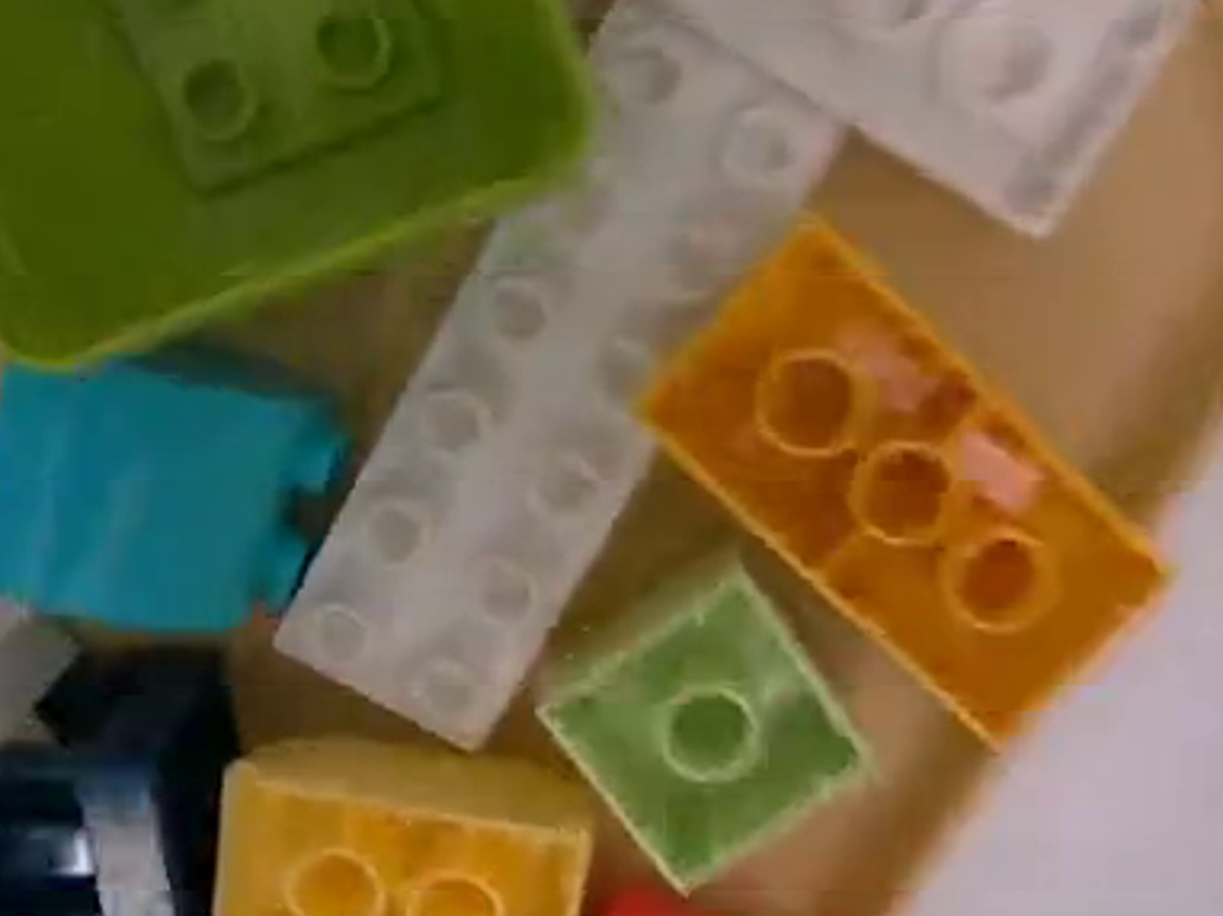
Q: Measuring sideways from the yellow brick @ 401,888, which edge of the frame, left or right, could a ruler reach in the shortest distance?
A: left
Q: Cropping away the half of the image without the orange brick @ 907,488, which half would be kept, left or right?
A: right
Q: If the arms must not cross, with one working from the image's left and the other from its right, which object goes to the left arm, the yellow brick @ 401,888 or the light green brick @ 705,725?
A: the yellow brick
Q: Which side of the light green brick @ 705,725, right or left from the camera's view, can a gripper come in from sideways with no risk of bumping the orange brick @ 907,488?
A: left
